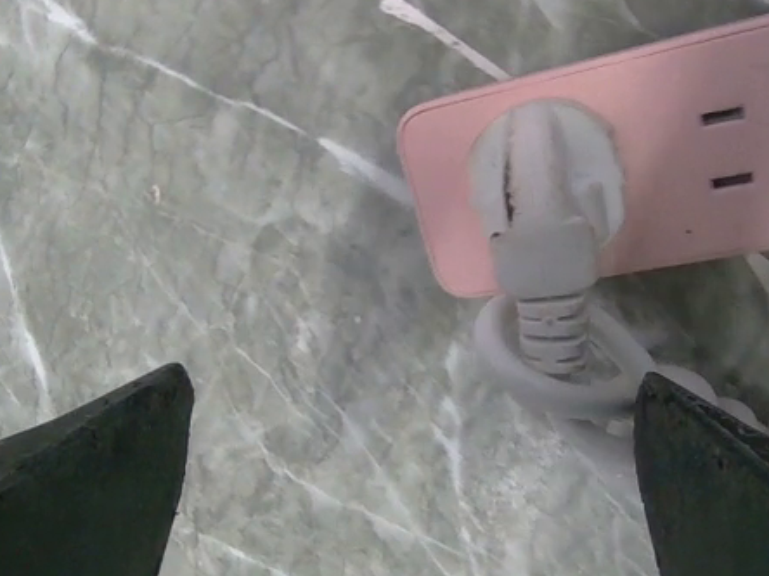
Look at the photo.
Within 0.05 m, is the end effector aimed at the socket at x=764, y=111?
[a] Yes
[b] No
-> b
Estimate the distance from the camera to the socket at x=764, y=111.
[a] 0.146 m
[b] 0.224 m
-> a
